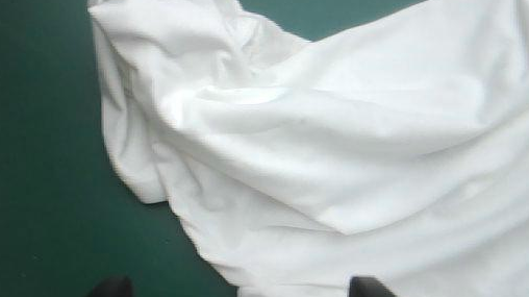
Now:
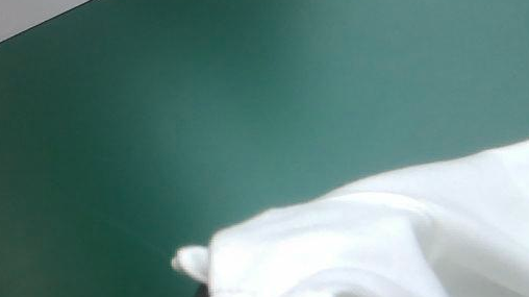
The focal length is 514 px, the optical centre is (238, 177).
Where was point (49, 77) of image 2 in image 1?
out of view
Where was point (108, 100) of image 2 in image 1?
out of view
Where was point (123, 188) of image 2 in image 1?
out of view
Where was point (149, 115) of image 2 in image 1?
out of view
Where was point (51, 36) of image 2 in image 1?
out of view
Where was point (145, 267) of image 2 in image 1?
[15, 58]
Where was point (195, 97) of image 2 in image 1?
out of view
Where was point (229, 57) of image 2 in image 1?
out of view
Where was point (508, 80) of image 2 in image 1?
out of view
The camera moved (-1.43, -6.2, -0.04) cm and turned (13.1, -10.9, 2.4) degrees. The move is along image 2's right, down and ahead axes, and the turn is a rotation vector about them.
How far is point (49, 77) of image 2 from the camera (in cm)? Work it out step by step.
Same point in image 1: out of view, so can't triangulate
Depth ≈ 50.1 cm
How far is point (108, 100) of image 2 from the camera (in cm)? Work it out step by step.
Same point in image 1: out of view, so can't triangulate
Depth ≈ 47.9 cm
